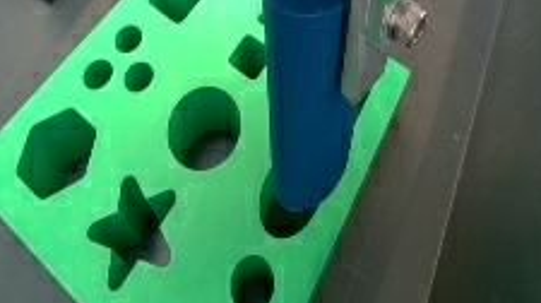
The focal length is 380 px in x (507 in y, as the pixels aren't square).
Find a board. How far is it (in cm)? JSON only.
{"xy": [68, 229], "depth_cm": 23.9}
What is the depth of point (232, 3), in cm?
31.9
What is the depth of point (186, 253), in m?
0.235
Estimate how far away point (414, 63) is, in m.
0.360
